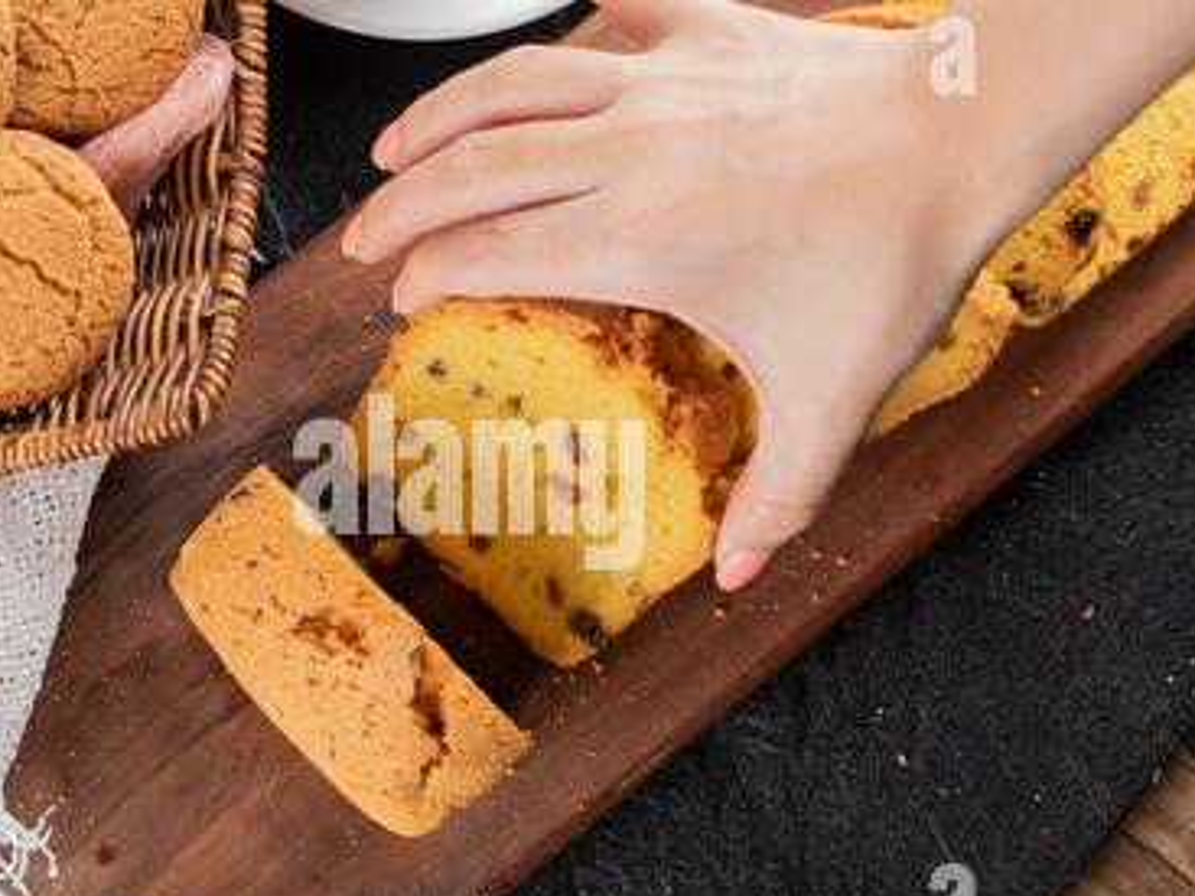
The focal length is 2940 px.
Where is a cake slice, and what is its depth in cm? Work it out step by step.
Location: (571, 457)
Endpoints: (437, 307), (672, 588)
Size in the image = √((672 − 437)² + (588 − 307)²) = 366 px
Real size ≈ 9.3 cm
Distance from the camera = focal length × real size / size in the image = 2940 × 9.3 / 366 = 74.7 cm
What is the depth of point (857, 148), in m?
0.693
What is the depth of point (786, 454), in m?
0.700
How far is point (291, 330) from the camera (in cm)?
81.8
